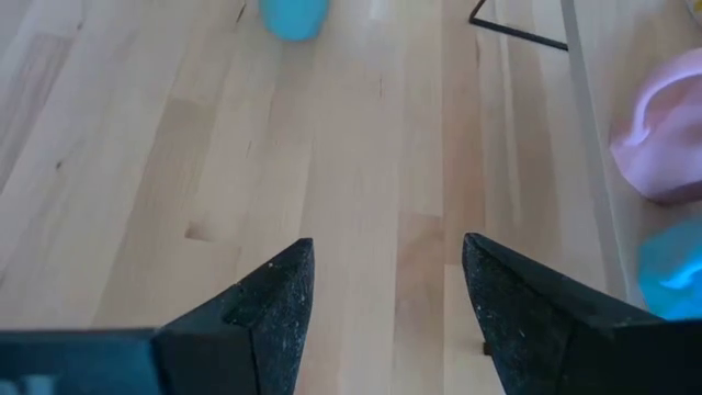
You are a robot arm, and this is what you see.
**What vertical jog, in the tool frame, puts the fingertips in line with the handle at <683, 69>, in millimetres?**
53 mm up

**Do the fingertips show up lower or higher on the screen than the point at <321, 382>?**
higher

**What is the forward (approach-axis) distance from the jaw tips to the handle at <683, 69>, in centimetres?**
8.0 cm

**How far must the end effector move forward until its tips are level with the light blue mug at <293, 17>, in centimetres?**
30.7 cm

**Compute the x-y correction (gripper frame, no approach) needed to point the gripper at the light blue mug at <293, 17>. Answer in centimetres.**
6.9 cm to the left, 10.0 cm up

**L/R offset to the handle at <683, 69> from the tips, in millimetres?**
145 mm to the right

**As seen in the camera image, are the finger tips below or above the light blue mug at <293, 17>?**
below

